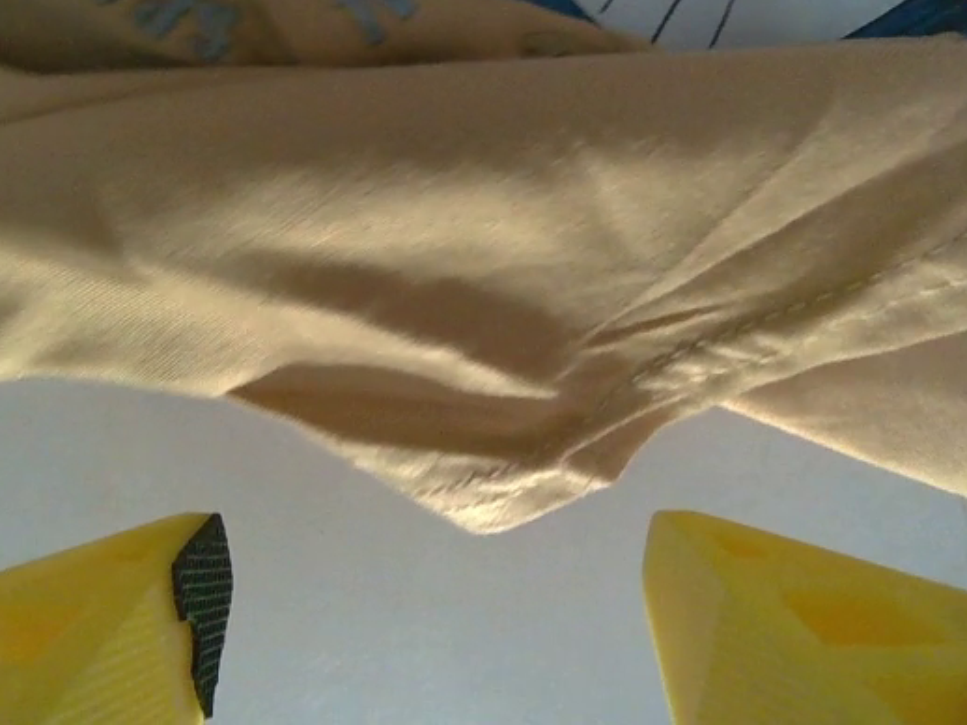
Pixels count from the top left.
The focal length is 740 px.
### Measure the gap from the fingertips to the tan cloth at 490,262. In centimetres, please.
3.7 centimetres.

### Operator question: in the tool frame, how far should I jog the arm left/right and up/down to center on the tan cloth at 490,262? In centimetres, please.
Right: 0.6 centimetres / up: 3.5 centimetres.

